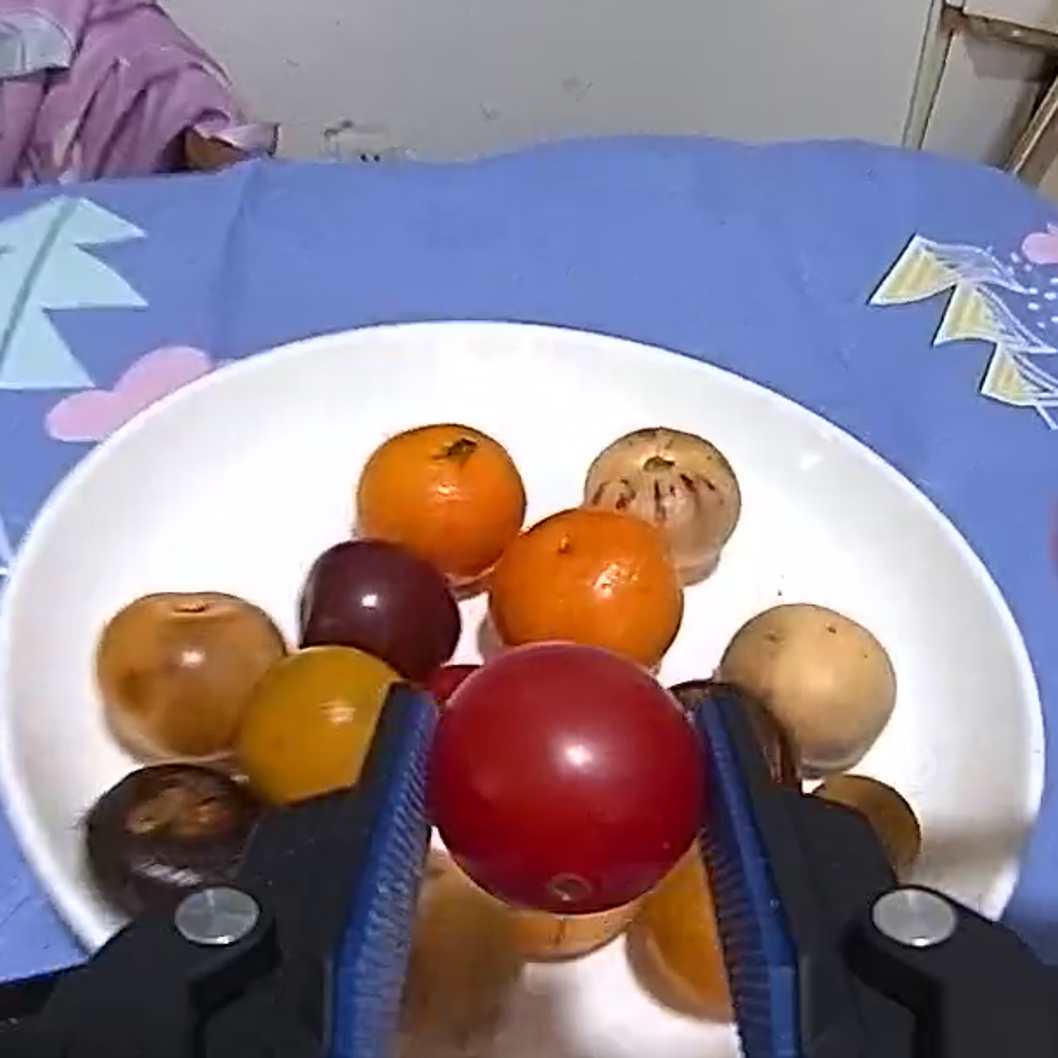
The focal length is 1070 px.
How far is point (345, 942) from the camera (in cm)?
7.8
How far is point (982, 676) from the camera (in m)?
0.260
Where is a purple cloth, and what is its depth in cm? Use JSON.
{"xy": [42, 21], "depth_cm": 82.8}
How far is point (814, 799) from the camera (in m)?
0.097
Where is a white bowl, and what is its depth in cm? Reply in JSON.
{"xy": [225, 490], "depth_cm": 29.8}
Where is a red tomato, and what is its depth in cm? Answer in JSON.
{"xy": [561, 755], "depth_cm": 10.4}
